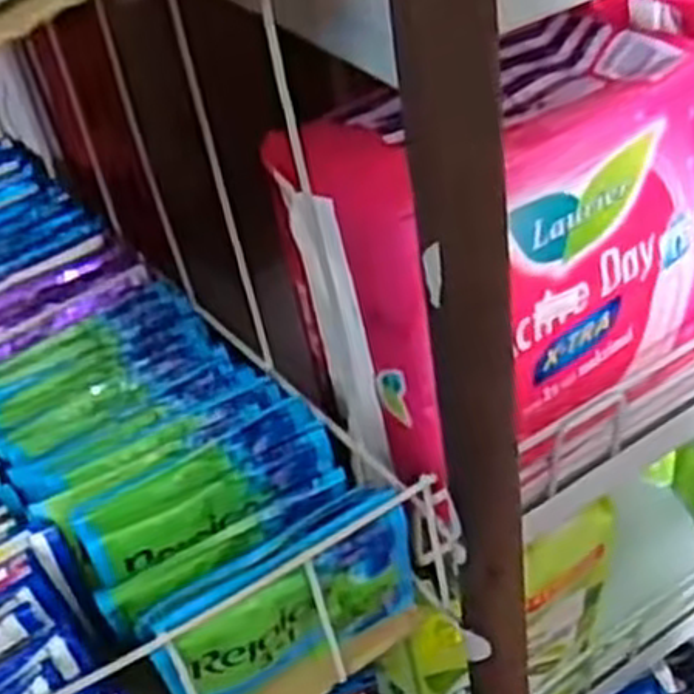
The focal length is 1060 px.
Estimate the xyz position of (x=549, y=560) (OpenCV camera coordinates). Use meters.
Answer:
(0.099, 0.104, 0.506)

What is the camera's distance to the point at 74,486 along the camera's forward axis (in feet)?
1.338

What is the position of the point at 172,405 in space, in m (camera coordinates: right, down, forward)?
(-0.069, 0.024, 0.438)

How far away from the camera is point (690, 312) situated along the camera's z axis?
0.510 meters

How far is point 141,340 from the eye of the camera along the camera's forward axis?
1.556 ft

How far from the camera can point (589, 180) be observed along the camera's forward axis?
0.411 metres

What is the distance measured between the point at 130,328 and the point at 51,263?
0.064 meters

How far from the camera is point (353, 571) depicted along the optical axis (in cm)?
37.1

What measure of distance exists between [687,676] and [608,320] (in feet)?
1.203

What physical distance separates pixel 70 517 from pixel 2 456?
5.2 cm

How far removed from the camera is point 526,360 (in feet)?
1.448

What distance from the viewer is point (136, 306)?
490 mm

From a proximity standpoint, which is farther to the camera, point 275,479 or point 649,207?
point 649,207

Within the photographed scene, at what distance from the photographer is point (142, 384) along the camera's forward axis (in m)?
0.455

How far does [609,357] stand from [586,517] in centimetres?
8.5

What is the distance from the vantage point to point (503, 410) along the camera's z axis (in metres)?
0.335

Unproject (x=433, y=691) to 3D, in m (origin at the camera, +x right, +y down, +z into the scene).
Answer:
(0.043, 0.173, 0.520)

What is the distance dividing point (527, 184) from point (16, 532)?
0.222 meters

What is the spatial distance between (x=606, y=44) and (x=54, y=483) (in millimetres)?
279
